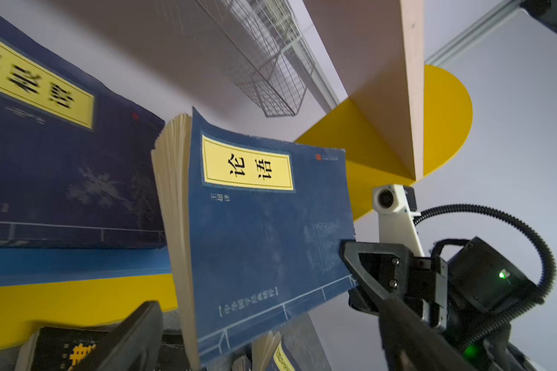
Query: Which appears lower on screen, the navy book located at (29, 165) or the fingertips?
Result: The fingertips are lower in the photo.
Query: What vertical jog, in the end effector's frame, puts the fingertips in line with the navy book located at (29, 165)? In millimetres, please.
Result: You need 18 millimetres up.
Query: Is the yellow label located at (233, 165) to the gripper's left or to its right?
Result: Left, as far as I can tell.
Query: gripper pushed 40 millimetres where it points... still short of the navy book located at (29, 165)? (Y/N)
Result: Y
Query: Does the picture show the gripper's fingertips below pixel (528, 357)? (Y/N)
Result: N.
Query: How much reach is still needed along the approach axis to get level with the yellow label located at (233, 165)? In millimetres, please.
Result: The yellow label located at (233, 165): 94 millimetres.
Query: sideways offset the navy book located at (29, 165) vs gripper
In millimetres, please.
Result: Best guess: 154 millimetres to the left.
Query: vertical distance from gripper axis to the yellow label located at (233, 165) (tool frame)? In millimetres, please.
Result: Target offset 15 millimetres up.
